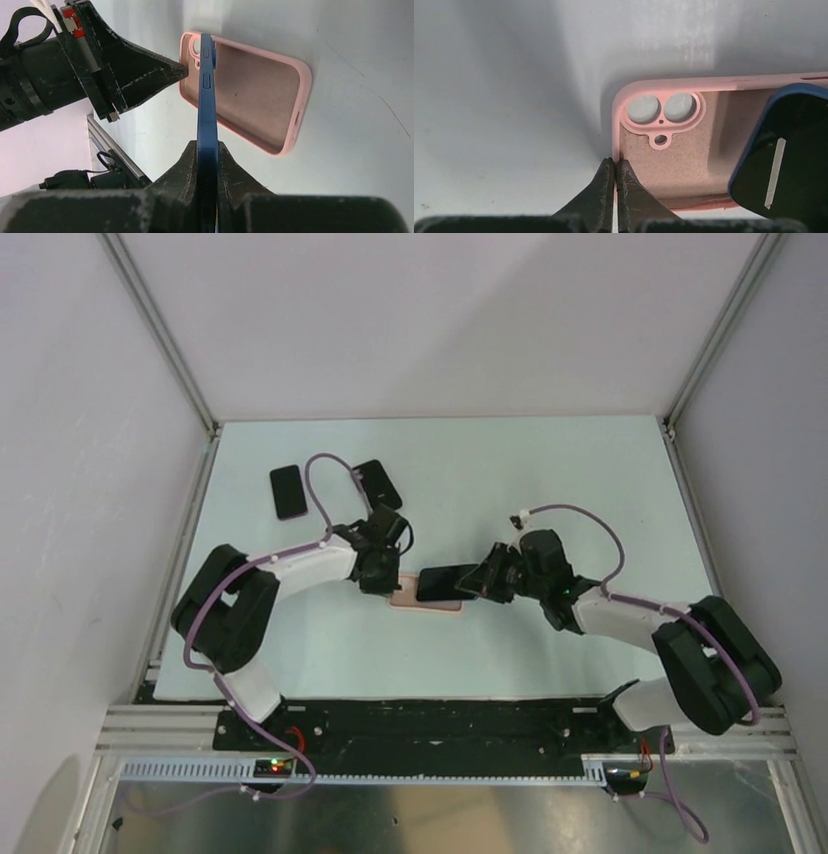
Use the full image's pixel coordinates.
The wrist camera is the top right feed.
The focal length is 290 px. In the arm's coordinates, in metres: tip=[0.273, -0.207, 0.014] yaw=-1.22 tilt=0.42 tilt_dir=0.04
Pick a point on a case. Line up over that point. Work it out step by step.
Case: at (685, 152)
Going straight down, the gripper lands at: (613, 162)
Offset right in the image ≈ 0.036 m
Offset up in the image ≈ 0.005 m
Image right, in the arm's axes = (cos(yaw), sin(yaw)) = (cos(-1.22), sin(-1.22)) = (0.344, -0.939)
Image up, in the arm's axes = (-sin(yaw), cos(yaw)) = (0.939, 0.344)
Move = offset right × image right + offset up × image up = 0.036 × (0.344, -0.939) + 0.005 × (0.939, 0.344) = (0.017, -0.032) m
Target = tip + move = (0.273, -0.207) + (0.017, -0.032) = (0.290, -0.239) m
Distance to move = √(0.017² + (-0.032)²) = 0.036 m
Lined up before the move (within 0.02 m)? 0.036 ≥ 0.02, so no
